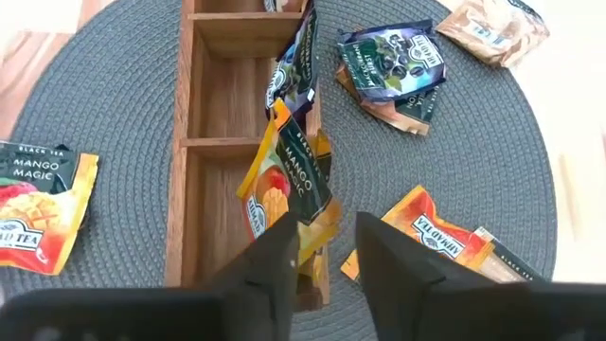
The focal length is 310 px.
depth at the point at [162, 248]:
194 millimeters.
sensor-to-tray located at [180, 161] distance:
157 millimeters.
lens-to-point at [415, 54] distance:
214 millimeters.
